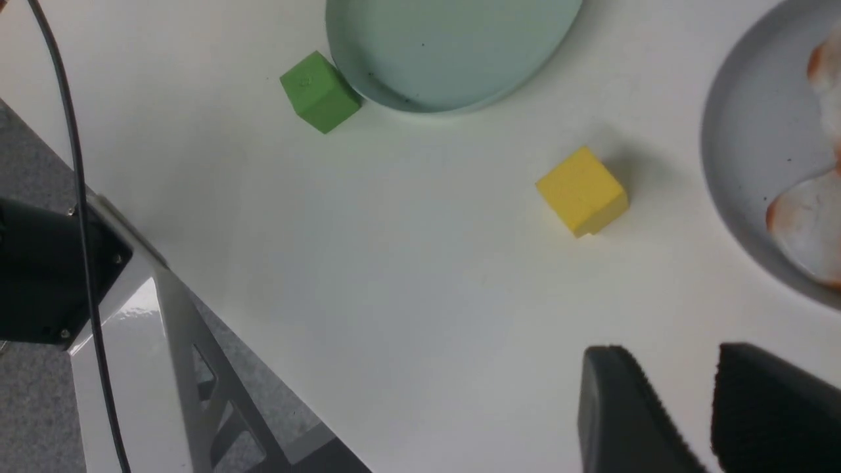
(1) width of the yellow cube at 582,191, in cm? Roughly is fine. Answer in JSON.
Solution: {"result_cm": 3}
(2) Please compare the yellow cube at 582,191 and the green cube at 322,96 and say which is nearer to the camera. Answer in JSON.
Solution: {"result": "yellow cube"}
